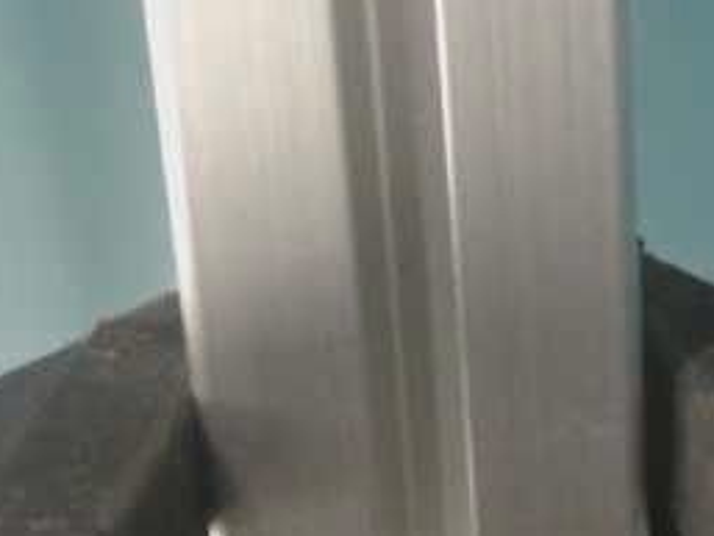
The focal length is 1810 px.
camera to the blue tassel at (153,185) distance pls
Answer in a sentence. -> There isn't a blue tassel in this view.
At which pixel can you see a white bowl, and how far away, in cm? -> I can't find the white bowl in this picture.
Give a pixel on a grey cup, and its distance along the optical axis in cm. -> I can't tell, because I don't see any grey cup.
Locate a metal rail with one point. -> (398,187)
